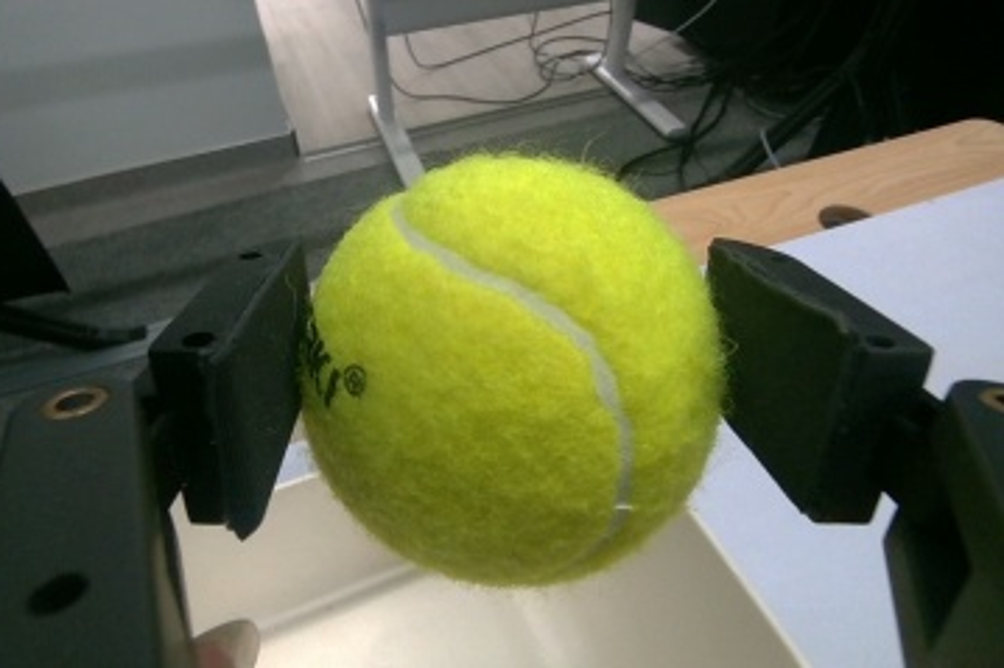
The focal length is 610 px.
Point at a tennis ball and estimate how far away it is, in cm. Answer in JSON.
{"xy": [510, 367], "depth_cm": 8.1}
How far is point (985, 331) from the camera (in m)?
0.395
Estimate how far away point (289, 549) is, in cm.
25.8
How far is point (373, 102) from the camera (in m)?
1.854
